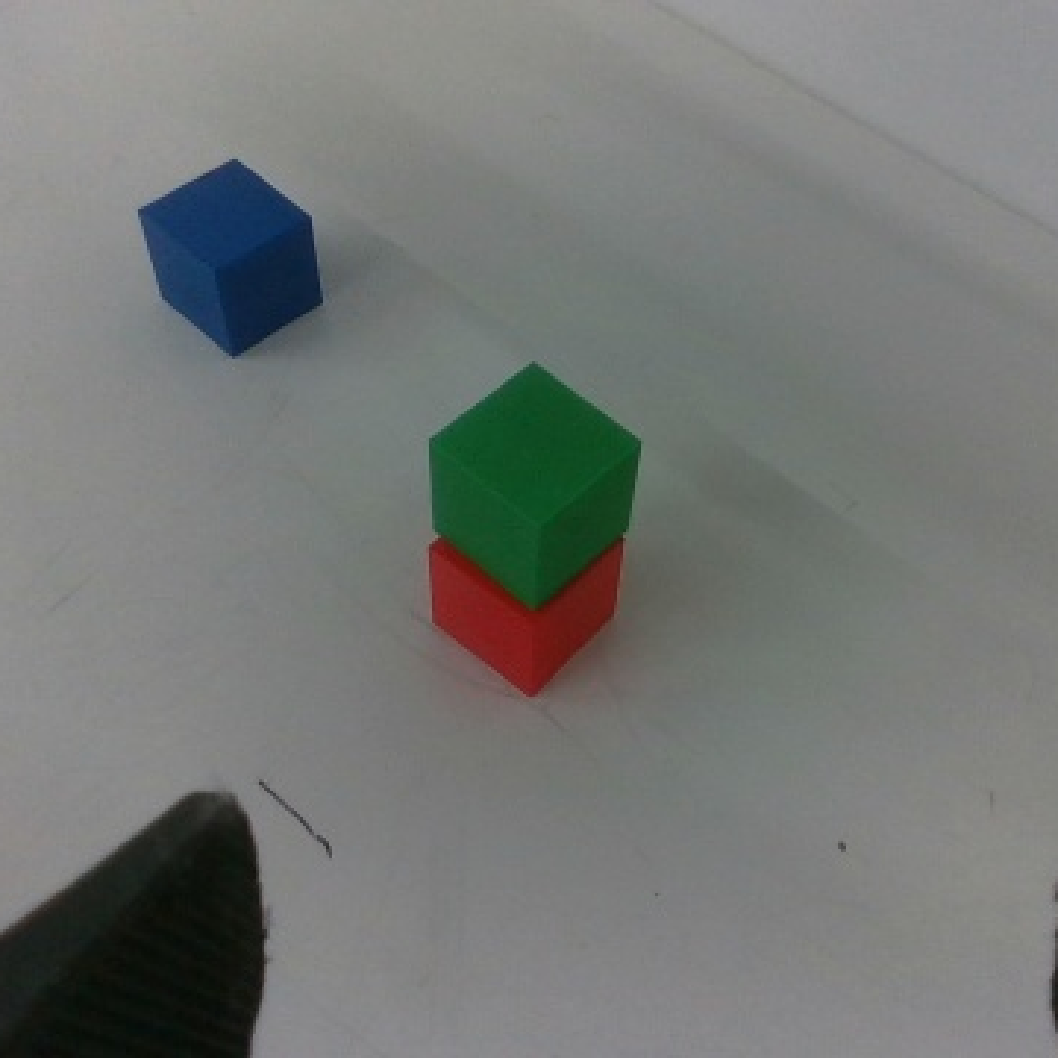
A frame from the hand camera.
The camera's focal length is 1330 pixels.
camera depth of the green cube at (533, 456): 16.8 inches
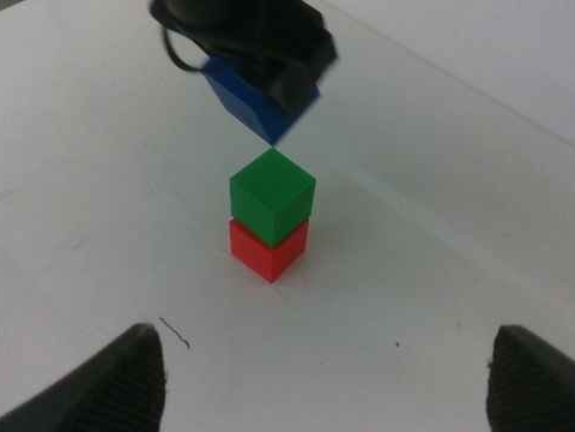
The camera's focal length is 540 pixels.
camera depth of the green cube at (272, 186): 16.7 inches
